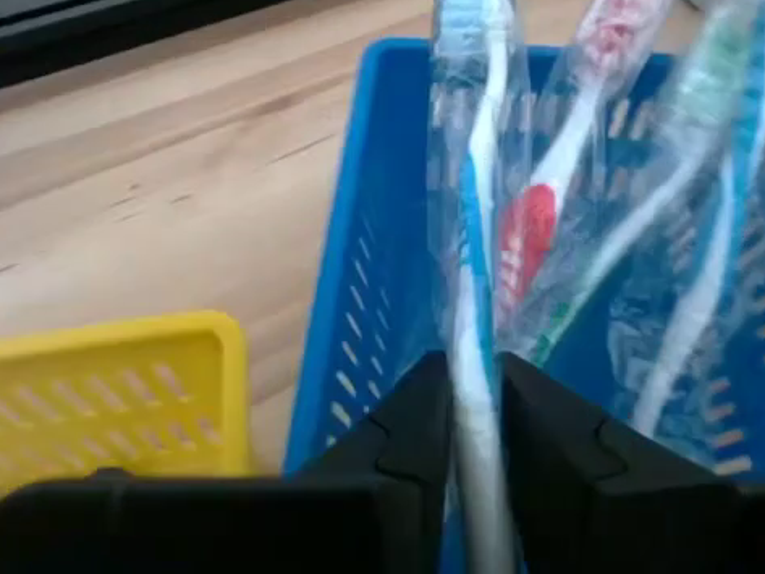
1. How far am I from the toothbrush at (x=473, y=341), measured at the fingertips in m? Round it.
0.02 metres.
